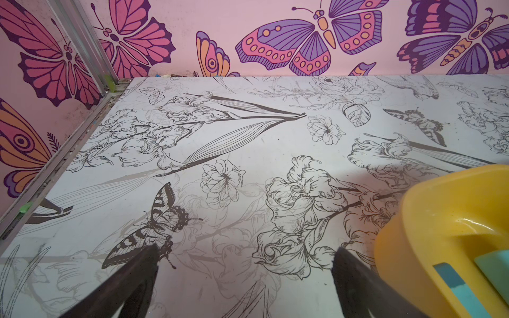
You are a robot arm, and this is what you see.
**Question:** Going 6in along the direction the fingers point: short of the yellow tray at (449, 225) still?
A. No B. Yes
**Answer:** A

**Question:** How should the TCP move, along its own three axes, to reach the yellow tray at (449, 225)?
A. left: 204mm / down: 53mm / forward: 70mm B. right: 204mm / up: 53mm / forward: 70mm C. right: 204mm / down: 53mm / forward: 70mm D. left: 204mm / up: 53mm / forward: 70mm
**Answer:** C

